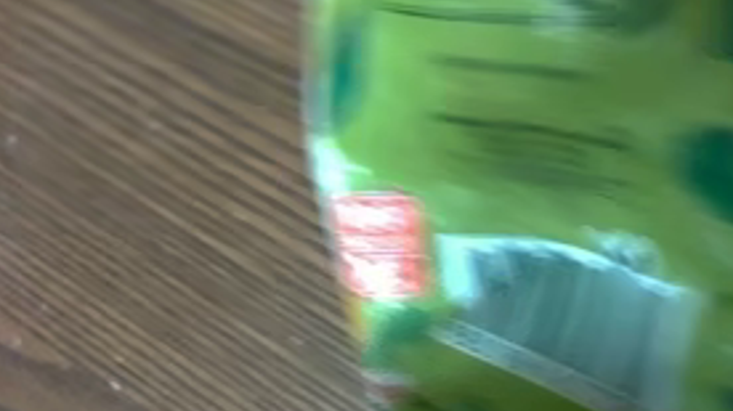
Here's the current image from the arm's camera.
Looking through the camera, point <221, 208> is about 17.7 centimetres away.
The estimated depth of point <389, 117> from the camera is 10.3 centimetres.
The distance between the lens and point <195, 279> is 18.6 centimetres.
